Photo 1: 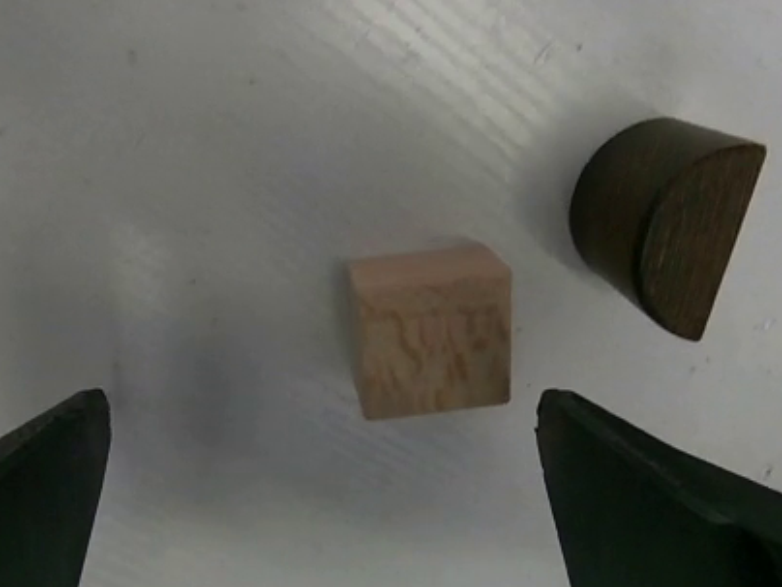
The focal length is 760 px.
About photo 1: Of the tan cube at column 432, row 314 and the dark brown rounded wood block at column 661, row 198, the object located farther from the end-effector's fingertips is the dark brown rounded wood block.
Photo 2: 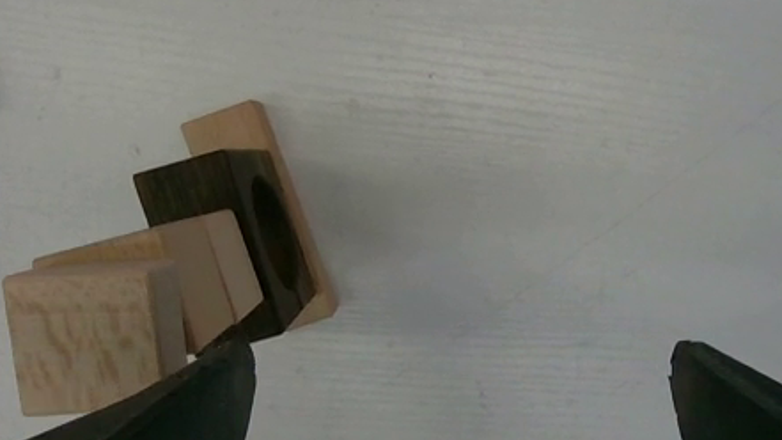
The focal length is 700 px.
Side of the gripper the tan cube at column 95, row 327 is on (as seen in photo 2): left
